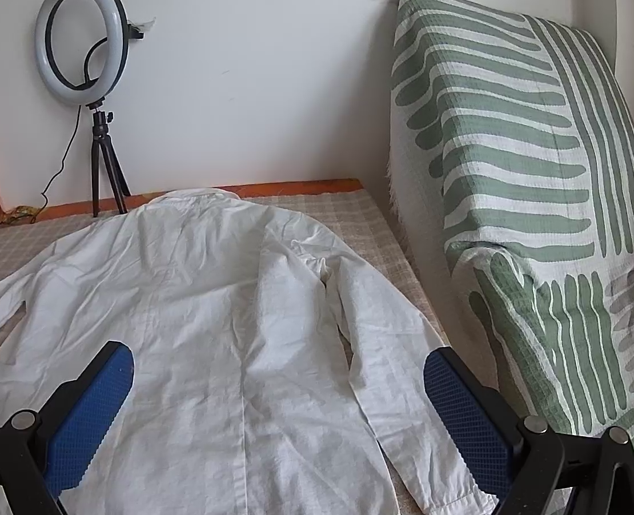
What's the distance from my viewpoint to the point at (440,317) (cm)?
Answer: I'd estimate 48.1 centimeters.
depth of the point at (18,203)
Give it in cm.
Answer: Close to 63.2 centimeters.
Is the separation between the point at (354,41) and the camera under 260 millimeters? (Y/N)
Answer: N.
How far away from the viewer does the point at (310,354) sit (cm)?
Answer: The depth is 34.5 centimeters.
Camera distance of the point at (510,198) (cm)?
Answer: It's about 45.5 centimeters away.
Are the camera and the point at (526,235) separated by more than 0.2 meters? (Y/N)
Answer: Y.
